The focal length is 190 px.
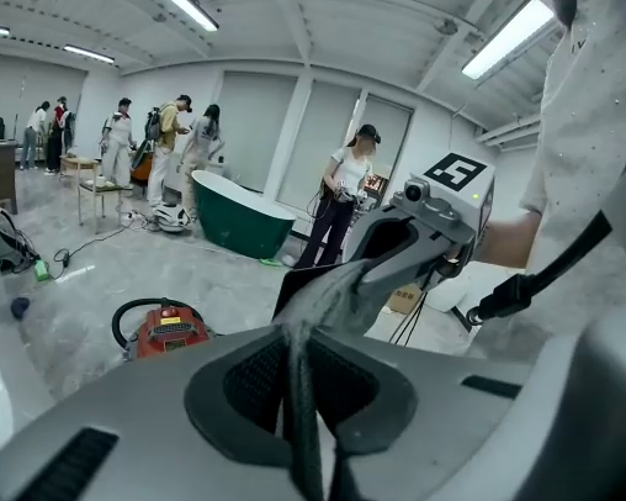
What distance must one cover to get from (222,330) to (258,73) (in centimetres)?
382.8

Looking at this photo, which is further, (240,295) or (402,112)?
(402,112)

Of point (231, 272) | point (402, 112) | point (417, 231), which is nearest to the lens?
point (417, 231)

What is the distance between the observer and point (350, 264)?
15.1 centimetres

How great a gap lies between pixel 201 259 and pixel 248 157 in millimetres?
2160

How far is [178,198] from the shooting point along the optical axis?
8.294ft

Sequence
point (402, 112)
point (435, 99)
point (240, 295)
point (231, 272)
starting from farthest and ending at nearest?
point (402, 112), point (435, 99), point (231, 272), point (240, 295)

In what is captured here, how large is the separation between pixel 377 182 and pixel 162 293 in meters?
2.963

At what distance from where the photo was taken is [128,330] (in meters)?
0.630

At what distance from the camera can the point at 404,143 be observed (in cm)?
242.3

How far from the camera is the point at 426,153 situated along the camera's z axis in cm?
238.4

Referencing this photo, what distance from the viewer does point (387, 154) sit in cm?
258.3

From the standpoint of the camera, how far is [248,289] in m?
1.411

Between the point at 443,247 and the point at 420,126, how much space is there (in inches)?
125.65

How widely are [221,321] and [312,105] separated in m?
3.170

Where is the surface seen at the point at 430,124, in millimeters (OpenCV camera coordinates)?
(1827, -1851, 2240)

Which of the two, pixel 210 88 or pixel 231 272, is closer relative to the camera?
pixel 231 272

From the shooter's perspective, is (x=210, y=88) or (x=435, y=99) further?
(x=210, y=88)

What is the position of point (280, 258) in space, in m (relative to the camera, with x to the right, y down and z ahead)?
(-0.367, 0.093, 2.079)

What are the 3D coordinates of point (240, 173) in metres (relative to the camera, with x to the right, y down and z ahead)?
(-1.244, -1.344, 2.923)

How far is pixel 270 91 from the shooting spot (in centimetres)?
244.6

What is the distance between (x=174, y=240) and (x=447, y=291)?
3.212 meters

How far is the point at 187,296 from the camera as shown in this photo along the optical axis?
3.502 feet
